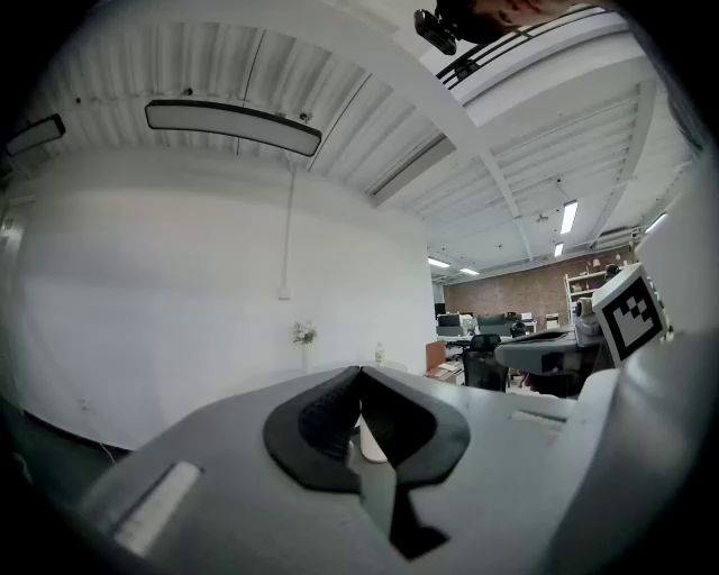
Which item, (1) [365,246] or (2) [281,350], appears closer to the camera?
(2) [281,350]

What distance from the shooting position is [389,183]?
1.711 m

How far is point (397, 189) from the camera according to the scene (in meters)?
1.617

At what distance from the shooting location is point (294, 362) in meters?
1.168

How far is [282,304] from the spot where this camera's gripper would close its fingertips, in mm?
1232

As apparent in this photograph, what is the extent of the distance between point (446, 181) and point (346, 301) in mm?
1764

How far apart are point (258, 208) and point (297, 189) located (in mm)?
417

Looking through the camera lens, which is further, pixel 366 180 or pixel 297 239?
pixel 366 180

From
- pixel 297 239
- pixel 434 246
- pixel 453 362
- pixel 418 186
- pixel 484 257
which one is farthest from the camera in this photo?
pixel 484 257

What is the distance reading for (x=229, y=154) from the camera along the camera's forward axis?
1078mm

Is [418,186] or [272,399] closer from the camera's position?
[272,399]

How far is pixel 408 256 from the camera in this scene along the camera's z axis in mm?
2065

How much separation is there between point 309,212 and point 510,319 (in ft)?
12.795

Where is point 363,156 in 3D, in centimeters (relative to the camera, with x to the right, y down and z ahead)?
(4.9, -125.5, 140.0)

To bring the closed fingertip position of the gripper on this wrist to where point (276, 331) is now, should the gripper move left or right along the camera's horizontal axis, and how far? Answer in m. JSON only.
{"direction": "left", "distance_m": 0.599}

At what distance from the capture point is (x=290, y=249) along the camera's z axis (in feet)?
4.241

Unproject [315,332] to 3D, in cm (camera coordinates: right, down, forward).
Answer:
(-30.1, 32.5, 113.7)

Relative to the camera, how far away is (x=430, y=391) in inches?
2.75

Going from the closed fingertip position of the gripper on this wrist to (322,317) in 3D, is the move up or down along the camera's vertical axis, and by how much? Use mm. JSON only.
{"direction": "down", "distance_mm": 197}

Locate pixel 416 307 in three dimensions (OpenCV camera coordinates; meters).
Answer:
(0.703, 0.252, 1.987)

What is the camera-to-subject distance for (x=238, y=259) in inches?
42.17

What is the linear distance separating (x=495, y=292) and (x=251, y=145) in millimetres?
5891

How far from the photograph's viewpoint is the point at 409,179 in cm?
147.3

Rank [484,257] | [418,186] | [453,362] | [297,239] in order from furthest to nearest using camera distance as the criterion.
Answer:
[484,257]
[453,362]
[418,186]
[297,239]

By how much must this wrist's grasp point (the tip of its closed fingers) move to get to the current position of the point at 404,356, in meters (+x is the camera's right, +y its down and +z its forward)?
(0.506, 0.722, 1.645)

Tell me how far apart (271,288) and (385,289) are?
3.623 ft

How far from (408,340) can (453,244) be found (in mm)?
2454
